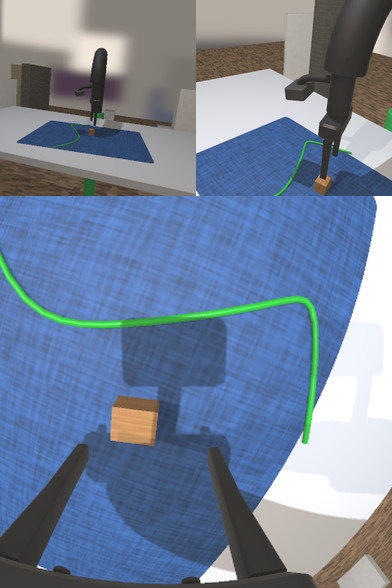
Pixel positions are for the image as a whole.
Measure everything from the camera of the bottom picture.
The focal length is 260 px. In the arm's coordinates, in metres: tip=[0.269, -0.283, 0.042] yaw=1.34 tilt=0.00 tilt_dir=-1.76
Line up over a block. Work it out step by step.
Block: at (134, 420)
Going straight down, the gripper lands at: (150, 434)
Gap right in the image ≈ -0.011 m
Gap up in the image ≈ 0.010 m
Image right, in the arm's axes = (cos(yaw), sin(yaw)) = (cos(1.34), sin(1.34)) = (0.229, 0.973)
Image up, in the arm's axes = (-sin(yaw), cos(yaw)) = (-0.973, 0.229)
Move = gap right * image right + gap up * image up = -0.011 * (0.229, 0.973) + 0.010 * (-0.973, 0.229) = (-0.012, -0.008) m
Target = tip + move = (0.269, -0.283) + (-0.012, -0.008) = (0.257, -0.291) m
Distance to move = sqrt((-0.012)^2 + (-0.008)^2) = 0.014 m
Lined up already (within 0.02 m)? 0.014 < 0.02, so yes
